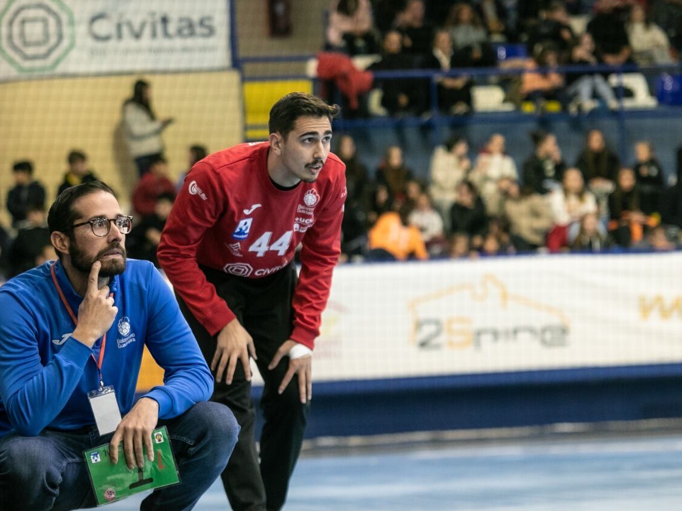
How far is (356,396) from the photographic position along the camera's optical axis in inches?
469

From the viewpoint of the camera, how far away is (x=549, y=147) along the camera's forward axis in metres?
14.9

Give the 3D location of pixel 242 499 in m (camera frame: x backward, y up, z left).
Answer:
(-5.49, -1.01, 0.41)

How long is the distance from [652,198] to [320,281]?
9546 millimetres

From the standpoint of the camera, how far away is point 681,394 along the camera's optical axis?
12398 mm

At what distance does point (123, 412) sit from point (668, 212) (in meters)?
10.7

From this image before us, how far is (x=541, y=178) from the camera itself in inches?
581

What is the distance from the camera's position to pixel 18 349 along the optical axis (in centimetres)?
440

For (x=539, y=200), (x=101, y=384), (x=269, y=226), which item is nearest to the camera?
(x=101, y=384)

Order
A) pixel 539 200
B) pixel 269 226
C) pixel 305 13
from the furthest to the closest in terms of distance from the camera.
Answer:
1. pixel 305 13
2. pixel 539 200
3. pixel 269 226

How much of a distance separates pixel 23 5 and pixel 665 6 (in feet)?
29.1

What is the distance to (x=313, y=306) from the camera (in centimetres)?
580

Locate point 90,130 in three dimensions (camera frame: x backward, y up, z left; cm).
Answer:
(-1535, 144, 288)

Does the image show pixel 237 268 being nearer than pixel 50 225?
No

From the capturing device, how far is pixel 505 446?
429 inches

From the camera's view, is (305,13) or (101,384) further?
(305,13)

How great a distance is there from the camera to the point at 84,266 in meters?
4.51

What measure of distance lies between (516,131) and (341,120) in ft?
7.67

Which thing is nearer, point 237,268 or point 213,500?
point 237,268

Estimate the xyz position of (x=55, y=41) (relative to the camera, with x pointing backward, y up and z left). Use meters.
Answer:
(-14.64, 2.36, 3.14)

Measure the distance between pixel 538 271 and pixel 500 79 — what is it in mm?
6114

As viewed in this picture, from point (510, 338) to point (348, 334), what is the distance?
4.76 ft

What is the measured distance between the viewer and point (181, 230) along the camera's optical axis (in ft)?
17.9
